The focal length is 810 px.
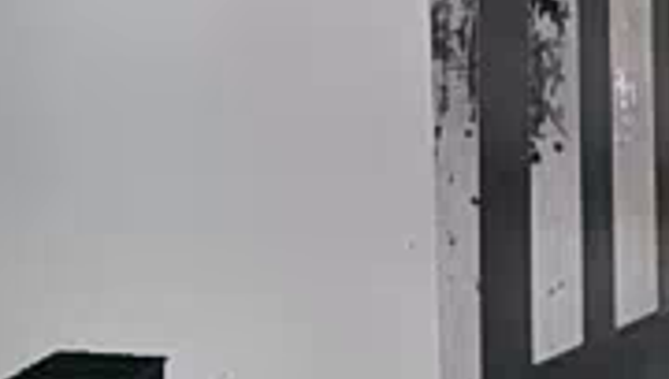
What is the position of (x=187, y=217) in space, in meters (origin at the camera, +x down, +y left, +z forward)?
(0.013, 0.073, 0.429)

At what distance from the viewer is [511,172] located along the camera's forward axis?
92.22 inches

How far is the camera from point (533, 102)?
245.3cm

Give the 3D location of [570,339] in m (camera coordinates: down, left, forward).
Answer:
(0.507, -0.794, 2.658)

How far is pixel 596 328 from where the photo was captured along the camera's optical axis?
9.402ft

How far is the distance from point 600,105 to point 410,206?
8.340 ft

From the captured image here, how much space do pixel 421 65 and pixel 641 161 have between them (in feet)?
9.693

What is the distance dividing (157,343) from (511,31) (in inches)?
82.86

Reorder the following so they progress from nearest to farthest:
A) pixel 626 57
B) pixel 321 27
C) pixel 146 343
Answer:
pixel 146 343 → pixel 321 27 → pixel 626 57

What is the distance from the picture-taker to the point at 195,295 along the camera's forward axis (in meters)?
0.433

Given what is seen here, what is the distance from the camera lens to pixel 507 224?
7.576 feet

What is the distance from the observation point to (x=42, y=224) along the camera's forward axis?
0.368 m

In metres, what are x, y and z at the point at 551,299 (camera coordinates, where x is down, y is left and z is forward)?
(0.354, -0.703, 2.554)

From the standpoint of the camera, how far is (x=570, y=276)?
2.664 m

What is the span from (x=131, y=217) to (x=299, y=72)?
14.4cm

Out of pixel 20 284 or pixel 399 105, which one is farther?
pixel 399 105

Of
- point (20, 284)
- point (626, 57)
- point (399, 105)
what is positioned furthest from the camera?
point (626, 57)

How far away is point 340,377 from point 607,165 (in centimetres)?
265.5

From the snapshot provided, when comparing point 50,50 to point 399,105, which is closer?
point 50,50

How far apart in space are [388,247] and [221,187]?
15.6 cm

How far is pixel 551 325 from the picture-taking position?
255.1 centimetres

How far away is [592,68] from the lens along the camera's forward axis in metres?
2.857

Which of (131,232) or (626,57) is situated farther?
(626,57)
